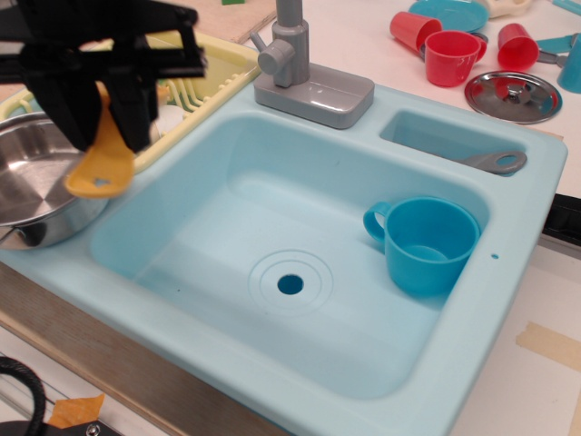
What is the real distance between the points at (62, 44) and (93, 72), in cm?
2.3
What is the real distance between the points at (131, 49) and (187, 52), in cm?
2.3
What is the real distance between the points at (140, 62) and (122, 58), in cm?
0.8
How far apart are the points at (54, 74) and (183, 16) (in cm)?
6.2
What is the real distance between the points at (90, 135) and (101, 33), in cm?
6.4
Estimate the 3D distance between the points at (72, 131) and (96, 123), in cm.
2.1
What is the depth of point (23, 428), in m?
0.267
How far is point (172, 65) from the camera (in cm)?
23.8
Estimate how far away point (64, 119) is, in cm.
25.2
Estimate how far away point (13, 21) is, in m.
0.229
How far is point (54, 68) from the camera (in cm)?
23.8
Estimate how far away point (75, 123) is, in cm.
25.4
